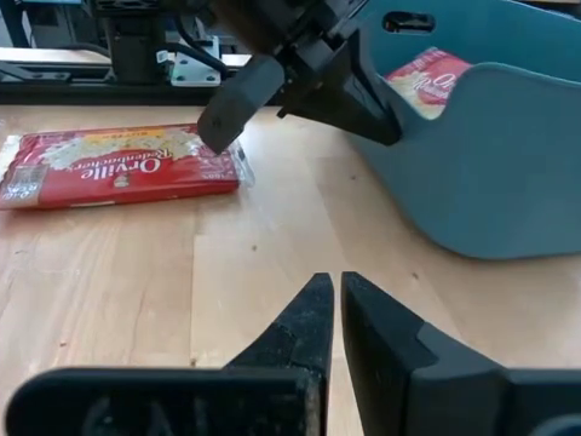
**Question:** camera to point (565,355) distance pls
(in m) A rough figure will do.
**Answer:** 0.20 meters.

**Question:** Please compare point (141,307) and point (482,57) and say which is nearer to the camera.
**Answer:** Point (141,307).

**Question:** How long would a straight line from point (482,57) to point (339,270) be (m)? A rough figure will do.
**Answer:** 0.28 meters.

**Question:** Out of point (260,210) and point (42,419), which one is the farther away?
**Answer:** Point (260,210).

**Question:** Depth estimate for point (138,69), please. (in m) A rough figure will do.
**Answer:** 0.39 meters.

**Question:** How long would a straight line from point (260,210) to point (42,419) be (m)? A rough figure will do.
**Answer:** 0.24 meters.

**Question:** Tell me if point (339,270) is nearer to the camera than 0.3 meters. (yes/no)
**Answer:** Yes.

